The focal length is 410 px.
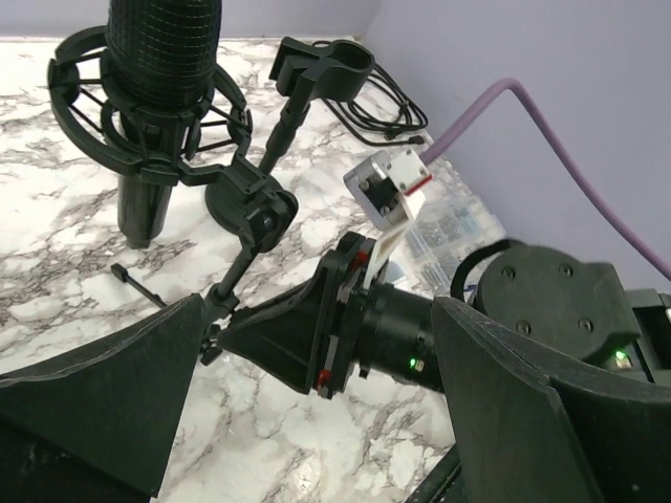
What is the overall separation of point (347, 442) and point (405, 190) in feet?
1.11

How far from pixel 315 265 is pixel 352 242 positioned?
27.7 centimetres

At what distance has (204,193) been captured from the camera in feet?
1.70

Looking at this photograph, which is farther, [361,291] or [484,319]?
[361,291]

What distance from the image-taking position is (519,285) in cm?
19.0

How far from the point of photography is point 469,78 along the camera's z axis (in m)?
0.78

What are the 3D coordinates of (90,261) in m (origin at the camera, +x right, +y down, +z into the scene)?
(-0.254, 0.005, 0.418)

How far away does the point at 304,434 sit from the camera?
440 millimetres

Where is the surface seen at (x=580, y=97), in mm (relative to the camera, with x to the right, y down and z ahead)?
(397, -260, 666)

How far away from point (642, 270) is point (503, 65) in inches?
16.93

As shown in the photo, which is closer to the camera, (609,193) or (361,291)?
(361,291)

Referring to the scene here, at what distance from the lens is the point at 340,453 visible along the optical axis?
0.45 m

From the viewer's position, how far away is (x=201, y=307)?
14.7 cm

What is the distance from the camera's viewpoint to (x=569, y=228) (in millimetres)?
747

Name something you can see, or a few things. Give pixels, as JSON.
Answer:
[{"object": "black mesh-headed microphone", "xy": [157, 94]}]

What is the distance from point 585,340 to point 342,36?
861 mm

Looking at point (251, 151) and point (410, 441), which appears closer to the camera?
point (410, 441)

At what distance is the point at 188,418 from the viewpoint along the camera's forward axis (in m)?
0.39
